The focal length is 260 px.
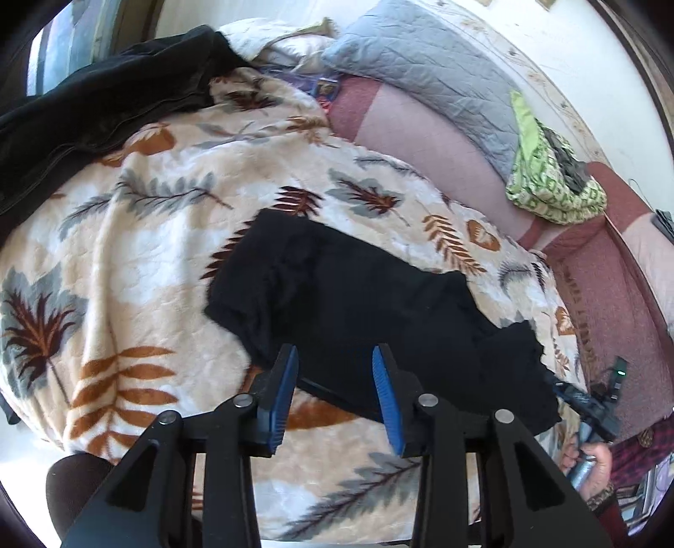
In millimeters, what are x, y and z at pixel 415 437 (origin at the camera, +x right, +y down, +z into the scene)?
(23, 45, 62)

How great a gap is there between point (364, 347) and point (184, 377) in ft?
0.507

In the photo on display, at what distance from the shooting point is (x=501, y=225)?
2.252 feet

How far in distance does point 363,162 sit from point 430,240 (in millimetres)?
220

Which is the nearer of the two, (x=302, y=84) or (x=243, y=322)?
(x=243, y=322)

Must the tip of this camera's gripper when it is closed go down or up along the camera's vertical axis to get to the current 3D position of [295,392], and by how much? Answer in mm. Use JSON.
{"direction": "down", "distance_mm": 51}

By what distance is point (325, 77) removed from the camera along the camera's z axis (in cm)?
50.7

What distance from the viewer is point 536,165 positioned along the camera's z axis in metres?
0.478

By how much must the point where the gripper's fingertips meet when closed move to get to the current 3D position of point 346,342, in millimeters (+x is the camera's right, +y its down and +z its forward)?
(10, 18, 94)

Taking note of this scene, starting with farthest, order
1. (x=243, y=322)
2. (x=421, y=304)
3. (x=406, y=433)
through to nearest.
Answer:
1. (x=421, y=304)
2. (x=243, y=322)
3. (x=406, y=433)

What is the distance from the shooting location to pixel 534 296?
48.9 centimetres

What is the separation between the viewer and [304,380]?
18.8cm

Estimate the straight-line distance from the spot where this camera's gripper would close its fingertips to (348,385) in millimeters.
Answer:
87

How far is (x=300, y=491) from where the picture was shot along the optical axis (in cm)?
14.7

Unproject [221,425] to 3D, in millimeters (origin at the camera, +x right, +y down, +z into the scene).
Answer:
(-33, 41, 62)

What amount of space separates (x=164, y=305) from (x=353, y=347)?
0.165 m

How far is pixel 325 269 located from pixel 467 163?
0.592 metres

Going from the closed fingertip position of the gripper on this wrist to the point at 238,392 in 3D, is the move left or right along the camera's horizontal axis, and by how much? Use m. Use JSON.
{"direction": "left", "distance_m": 0.071}

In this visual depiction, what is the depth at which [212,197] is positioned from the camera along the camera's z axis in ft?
0.825

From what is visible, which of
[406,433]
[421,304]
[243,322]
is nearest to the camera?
[406,433]

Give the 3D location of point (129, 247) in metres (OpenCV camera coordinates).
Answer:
(-0.191, -0.032, 0.182)

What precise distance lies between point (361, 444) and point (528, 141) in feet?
2.568

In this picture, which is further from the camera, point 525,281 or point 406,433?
point 525,281

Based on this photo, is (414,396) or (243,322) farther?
(243,322)

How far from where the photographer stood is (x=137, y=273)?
0.176 m

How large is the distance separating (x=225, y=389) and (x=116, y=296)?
11.9cm

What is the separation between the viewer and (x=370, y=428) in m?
0.194
